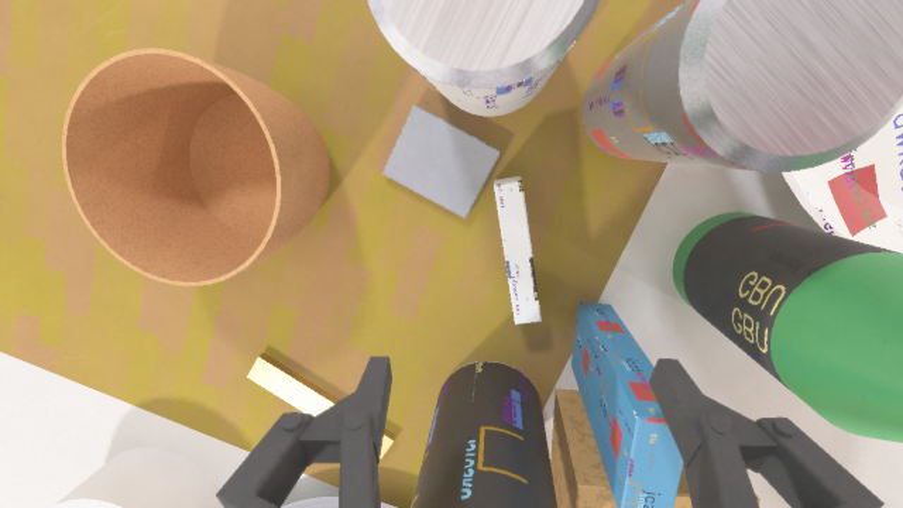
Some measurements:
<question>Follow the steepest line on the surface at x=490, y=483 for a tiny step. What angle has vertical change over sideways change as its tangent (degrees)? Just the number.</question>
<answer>90</answer>
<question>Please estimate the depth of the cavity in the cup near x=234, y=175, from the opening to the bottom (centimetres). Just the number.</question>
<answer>6.7</answer>
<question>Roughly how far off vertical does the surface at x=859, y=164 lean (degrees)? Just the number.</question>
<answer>90</answer>
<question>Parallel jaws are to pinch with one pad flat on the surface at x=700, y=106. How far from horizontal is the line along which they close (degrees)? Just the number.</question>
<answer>45</answer>
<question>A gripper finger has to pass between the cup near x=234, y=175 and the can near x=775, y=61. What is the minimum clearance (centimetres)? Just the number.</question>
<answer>13.4</answer>
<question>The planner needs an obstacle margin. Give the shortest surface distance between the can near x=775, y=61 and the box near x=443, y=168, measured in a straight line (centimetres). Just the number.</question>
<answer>4.5</answer>
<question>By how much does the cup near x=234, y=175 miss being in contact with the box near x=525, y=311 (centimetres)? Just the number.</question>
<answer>8.9</answer>
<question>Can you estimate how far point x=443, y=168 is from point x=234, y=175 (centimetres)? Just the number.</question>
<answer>12.3</answer>
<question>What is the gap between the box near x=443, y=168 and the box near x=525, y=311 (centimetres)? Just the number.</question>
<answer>0.4</answer>
